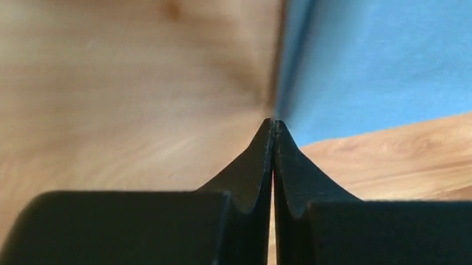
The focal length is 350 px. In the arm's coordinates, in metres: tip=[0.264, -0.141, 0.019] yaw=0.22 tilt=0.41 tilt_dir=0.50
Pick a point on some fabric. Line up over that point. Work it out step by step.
Fabric: pixel (429, 11)
Spot straight below the gripper: (262, 108)
Gap right in the picture ≈ 0.074 m
Gap up in the picture ≈ 0.039 m
Picture right, in the arm's axes = (cos(yaw), sin(yaw)) = (cos(0.22), sin(0.22)) = (0.976, 0.218)
Picture up, in the arm's axes = (-sin(yaw), cos(yaw)) = (-0.218, 0.976)
Move = gap right × picture right + gap up × picture up = 0.074 × (0.976, 0.218) + 0.039 × (-0.218, 0.976) = (0.064, 0.054) m
Goal = tip + move = (0.264, -0.141) + (0.064, 0.054) = (0.328, -0.087) m
Length of the move = √(0.064² + 0.054²) = 0.084 m
Lined up before moving (within 0.02 m)? 0.084 ≥ 0.02, so no
